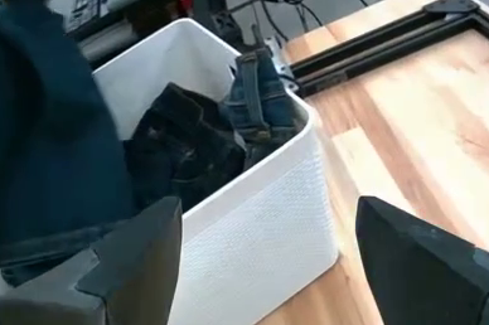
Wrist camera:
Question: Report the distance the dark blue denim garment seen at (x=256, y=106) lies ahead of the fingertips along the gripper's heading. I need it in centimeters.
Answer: 22.2 cm

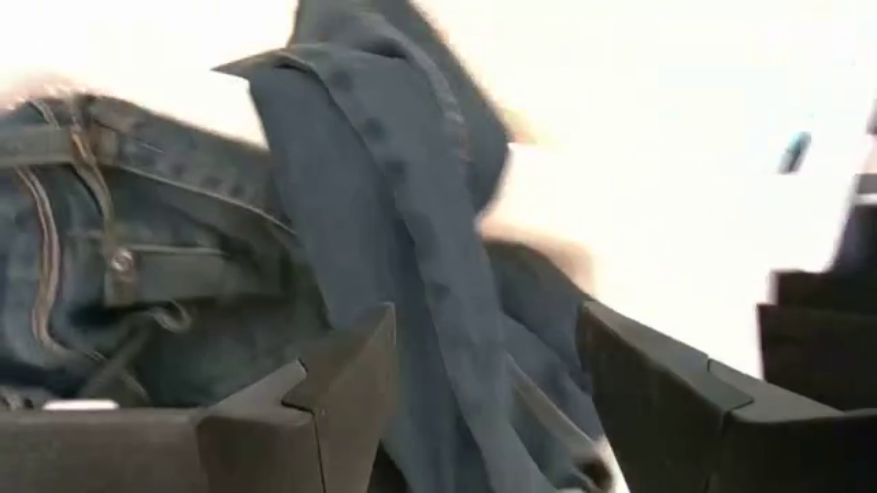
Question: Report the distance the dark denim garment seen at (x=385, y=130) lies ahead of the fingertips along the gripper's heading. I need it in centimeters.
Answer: 8.8 cm

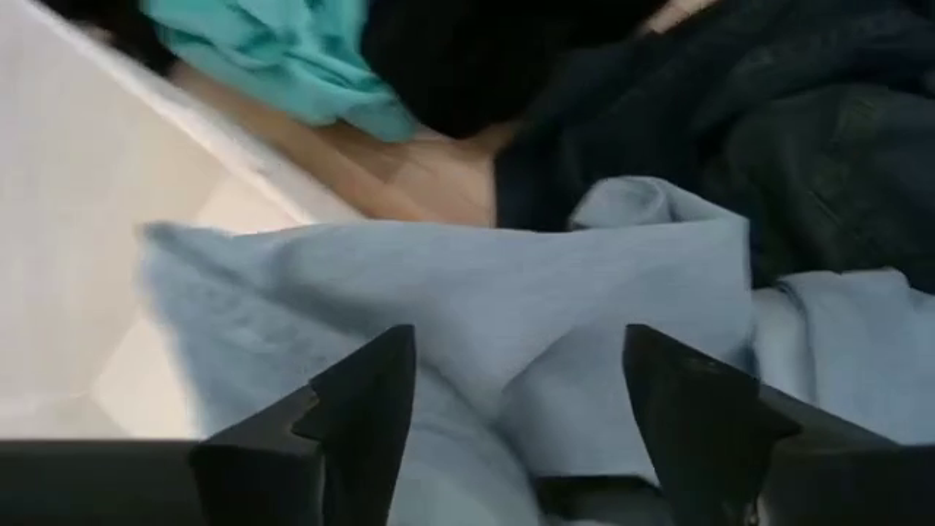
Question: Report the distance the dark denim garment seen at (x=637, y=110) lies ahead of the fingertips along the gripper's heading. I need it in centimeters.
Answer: 26.1 cm

